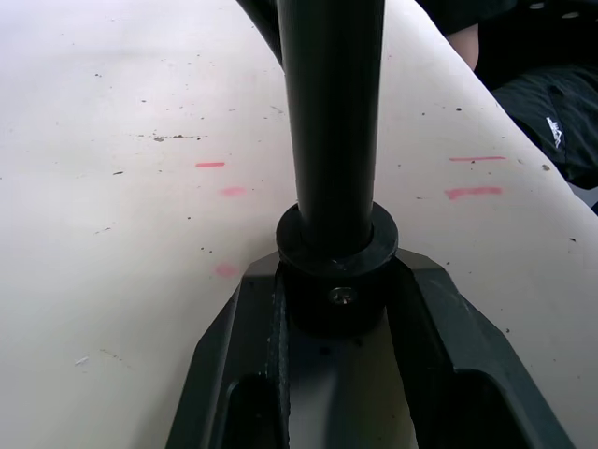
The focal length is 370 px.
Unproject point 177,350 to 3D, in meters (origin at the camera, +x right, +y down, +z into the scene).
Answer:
(-0.030, 0.031, 0.090)

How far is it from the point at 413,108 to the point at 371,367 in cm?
13.1

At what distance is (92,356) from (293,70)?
0.271 ft

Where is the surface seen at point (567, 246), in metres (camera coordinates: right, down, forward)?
(0.084, 0.007, 0.114)

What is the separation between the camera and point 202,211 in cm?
12.5

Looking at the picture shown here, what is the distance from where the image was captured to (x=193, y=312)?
0.318ft

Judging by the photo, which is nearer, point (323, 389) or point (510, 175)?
point (323, 389)

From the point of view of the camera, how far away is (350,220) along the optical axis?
73 mm

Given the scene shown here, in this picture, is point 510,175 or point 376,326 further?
point 510,175

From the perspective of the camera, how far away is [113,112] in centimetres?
17.2

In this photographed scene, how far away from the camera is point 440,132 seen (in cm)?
16.2

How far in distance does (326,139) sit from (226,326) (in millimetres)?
38

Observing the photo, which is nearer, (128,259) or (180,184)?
(128,259)

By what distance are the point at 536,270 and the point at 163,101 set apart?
0.556 ft

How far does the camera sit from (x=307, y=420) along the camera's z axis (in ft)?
0.263

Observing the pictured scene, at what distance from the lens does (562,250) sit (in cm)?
11.3

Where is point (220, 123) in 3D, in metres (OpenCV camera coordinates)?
(-0.035, -0.045, 0.165)

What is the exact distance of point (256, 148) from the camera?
15.0 centimetres

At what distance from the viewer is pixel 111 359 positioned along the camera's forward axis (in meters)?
0.090

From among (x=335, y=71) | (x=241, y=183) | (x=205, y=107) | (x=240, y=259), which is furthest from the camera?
(x=205, y=107)

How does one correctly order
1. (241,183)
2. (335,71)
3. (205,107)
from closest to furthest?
(335,71), (241,183), (205,107)

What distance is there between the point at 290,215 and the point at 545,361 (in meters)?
0.071
